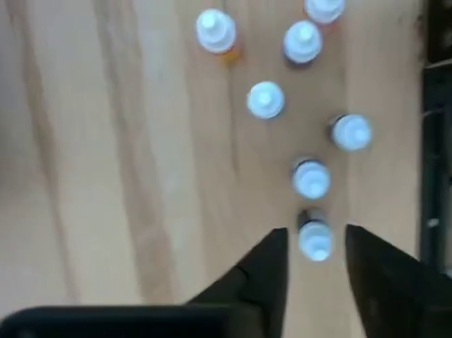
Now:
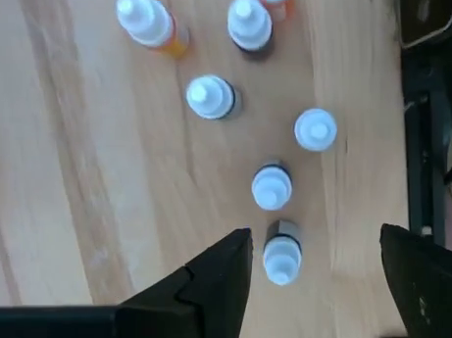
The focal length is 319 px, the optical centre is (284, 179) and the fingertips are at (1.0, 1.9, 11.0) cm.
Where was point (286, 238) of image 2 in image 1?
[319, 223]
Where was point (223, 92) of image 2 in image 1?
[279, 97]
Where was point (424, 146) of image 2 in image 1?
[434, 150]
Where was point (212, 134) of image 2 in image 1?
[256, 131]
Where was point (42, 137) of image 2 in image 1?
[103, 127]
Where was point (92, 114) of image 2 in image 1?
[150, 108]
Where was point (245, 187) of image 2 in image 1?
[282, 179]
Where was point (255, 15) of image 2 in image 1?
[313, 38]
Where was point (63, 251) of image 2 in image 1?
[114, 229]
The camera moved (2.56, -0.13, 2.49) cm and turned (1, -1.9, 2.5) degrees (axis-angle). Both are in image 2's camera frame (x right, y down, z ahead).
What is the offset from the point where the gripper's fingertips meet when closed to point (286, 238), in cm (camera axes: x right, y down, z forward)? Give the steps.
Same point in image 1: (319, 223)
Lens distortion: small
Corrected for the turn = (319, 223) rotated by (-1, 1.9, -2.5) degrees = (332, 227)
Parallax in x = 332 - 286 = 46 px
Pixels from centre = 332 - 284 = 48 px
Depth = (focal length * move right - pixels from centre * move ahead) / parallax = (319 * 2.56 - 48 * 2.49) / 46 = (816.64 - 119.52) / 46 = 697.12 / 46 = 15.2 cm
Right of the camera = (x - centre x) * depth / focal length = (286 - 284) * 15.2 / 319 = 0.1 cm
Down from the camera = (y - centre y) * depth / focal length = (238 - 179) * 15.2 / 319 = 2.8 cm
Offset = (right, down, depth) - fingertips = (0.1, 2.8, 15.2) - (1.0, 1.9, 11.0) = (-0.9, 0.9, 4.2) cm
Between the fingers? no
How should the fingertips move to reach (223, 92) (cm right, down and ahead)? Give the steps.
Same point in image 1: (279, 97)
Lens distortion: small
Corrected for the turn = (279, 97) rotated by (-1, 1.9, -2.5) degrees = (286, 103)
Parallax in x = 286 - 223 = 63 px
Pixels from centre = 286 - 284 = 2 px
Depth = (focal length * move right - pixels from centre * move ahead) / parallax = (319 * 2.56 - 2 * 2.49) / 63 = (816.64 - 4.98) / 63 = 811.66 / 63 = 12.9 cm
Right of the camera = (x - centre x) * depth / focal length = (223 - 284) * 12.9 / 319 = -2.5 cm
Down from the camera = (y - centre y) * depth / focal length = (92 - 179) * 12.9 / 319 = -3.5 cm
Offset = (right, down, depth) - fingertips = (-2.5, -3.5, 12.9) - (1.0, 1.9, 11.0) = (-3.5, -5.4, 1.9) cm
Between the fingers? no
